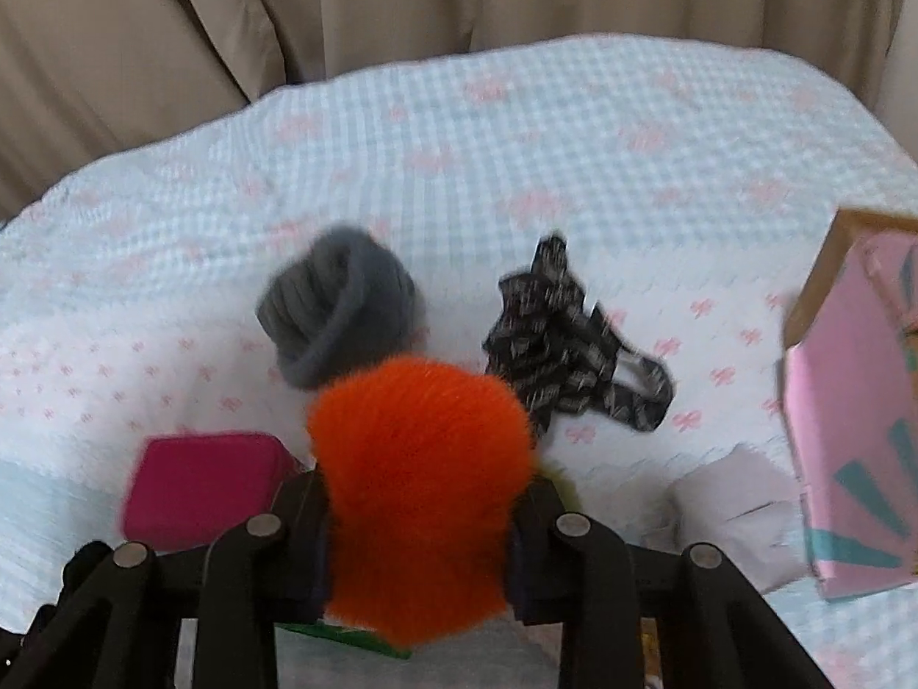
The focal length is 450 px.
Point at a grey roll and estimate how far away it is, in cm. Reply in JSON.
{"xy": [339, 315], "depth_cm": 21.8}
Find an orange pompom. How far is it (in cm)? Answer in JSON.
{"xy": [420, 484], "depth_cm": 8.3}
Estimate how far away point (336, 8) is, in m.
0.51
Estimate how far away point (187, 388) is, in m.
0.28
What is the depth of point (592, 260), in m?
0.27
